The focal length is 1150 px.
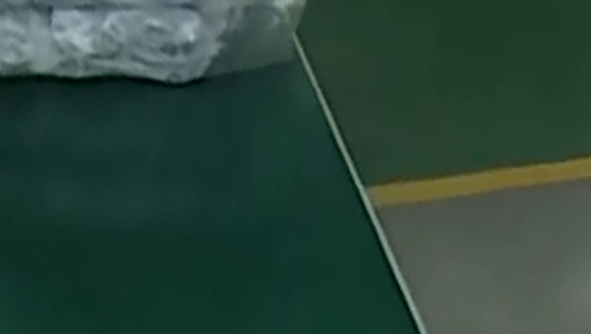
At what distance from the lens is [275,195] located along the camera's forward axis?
32.39 inches

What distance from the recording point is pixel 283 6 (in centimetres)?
93.4

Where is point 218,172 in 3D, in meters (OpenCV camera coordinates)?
(-0.057, 0.004, 0.840)

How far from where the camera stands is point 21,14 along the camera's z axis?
2.793ft

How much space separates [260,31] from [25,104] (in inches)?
7.48

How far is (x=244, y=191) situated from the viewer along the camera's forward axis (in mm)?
837

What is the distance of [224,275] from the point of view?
84.4 cm

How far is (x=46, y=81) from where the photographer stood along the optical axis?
874 millimetres

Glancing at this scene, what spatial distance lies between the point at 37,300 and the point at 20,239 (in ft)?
0.163

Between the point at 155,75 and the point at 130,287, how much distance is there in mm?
161

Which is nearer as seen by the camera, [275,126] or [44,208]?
[275,126]

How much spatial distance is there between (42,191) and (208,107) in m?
0.154

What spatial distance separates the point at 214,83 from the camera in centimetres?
84.0

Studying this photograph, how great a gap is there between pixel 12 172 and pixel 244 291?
207 millimetres

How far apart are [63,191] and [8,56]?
0.112m

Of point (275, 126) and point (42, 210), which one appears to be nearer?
point (275, 126)

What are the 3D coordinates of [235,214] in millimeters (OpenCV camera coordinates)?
(-44, 35, 841)

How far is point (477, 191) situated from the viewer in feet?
6.523

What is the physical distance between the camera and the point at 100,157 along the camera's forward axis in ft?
2.860

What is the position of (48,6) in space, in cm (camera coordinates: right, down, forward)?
(-18.3, -11.9, 84.5)
